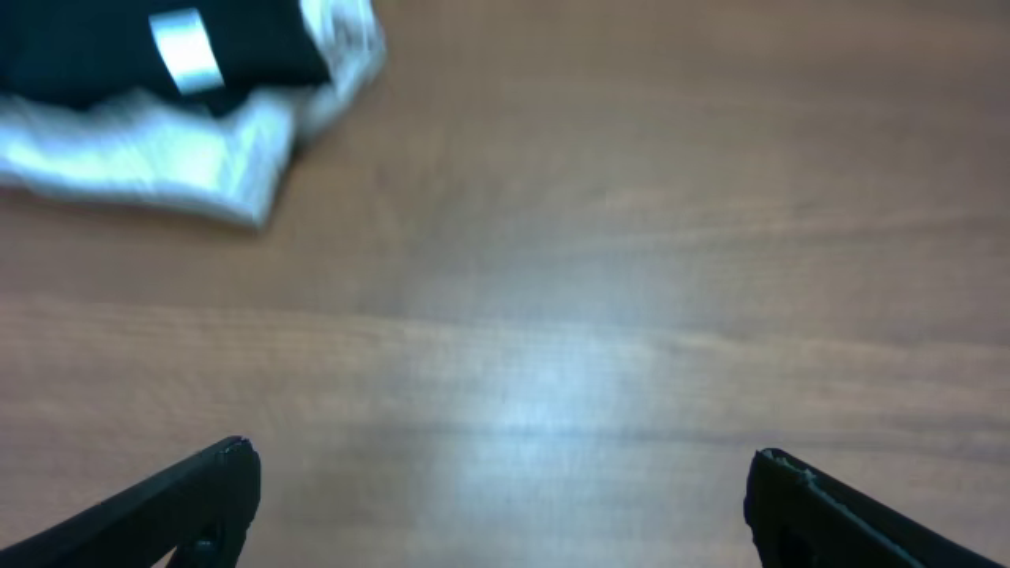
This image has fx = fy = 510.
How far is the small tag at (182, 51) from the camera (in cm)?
28.1
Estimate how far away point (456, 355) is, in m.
0.364
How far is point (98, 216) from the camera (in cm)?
36.9
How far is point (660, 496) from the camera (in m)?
0.347
